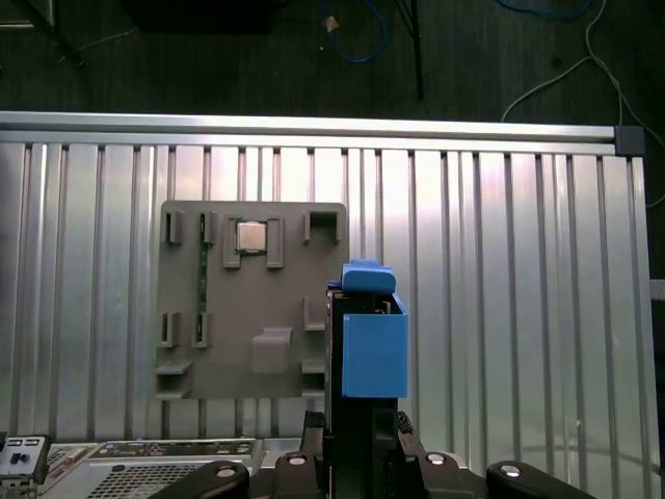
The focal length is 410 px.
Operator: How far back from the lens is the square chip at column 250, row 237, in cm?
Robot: About 44.9 centimeters from the camera.
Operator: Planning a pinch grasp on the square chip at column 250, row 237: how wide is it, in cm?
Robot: About 3.2 centimeters.
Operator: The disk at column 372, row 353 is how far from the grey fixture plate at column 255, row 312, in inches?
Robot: Best guess: 13.7 inches.
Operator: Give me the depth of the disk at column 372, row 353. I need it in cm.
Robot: Somewhere near 11.9 centimeters.
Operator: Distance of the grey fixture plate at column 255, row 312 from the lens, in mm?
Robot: Its depth is about 451 millimeters.
